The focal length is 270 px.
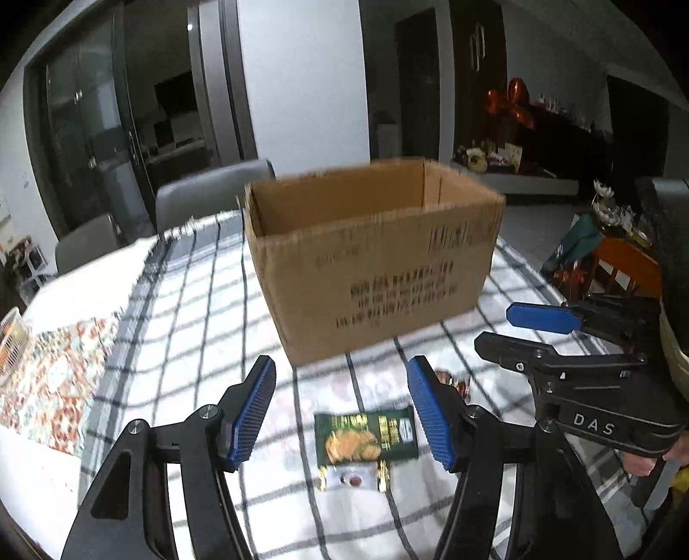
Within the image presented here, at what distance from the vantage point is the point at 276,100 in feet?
3.323

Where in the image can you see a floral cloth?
[51,379]

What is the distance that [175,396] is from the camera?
243 mm

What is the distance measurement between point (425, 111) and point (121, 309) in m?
3.114

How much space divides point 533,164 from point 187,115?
13.927 feet

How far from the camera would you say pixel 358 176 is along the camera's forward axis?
0.983 ft

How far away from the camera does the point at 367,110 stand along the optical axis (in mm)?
1141

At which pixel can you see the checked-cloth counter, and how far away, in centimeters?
(206, 302), 36.2 centimeters

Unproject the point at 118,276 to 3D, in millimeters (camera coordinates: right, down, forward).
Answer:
(-526, -40, 461)

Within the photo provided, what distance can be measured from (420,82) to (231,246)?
300.4cm

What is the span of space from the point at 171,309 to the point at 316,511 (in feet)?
1.154

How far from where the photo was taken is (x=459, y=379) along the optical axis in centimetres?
24.2

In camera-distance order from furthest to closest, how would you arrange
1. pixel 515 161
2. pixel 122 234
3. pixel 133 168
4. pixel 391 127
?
pixel 391 127 > pixel 515 161 > pixel 122 234 > pixel 133 168

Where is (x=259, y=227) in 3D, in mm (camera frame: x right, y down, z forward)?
(-92, -74, 282)

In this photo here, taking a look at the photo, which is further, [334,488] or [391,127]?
[391,127]

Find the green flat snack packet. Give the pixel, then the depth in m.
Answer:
[366,439], 0.197 m

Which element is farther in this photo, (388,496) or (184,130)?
(184,130)

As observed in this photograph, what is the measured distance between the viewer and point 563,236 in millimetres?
1758

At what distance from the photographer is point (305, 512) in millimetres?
159

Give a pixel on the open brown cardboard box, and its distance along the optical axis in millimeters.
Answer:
(370,258), 201 millimeters

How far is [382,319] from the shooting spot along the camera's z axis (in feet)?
0.838
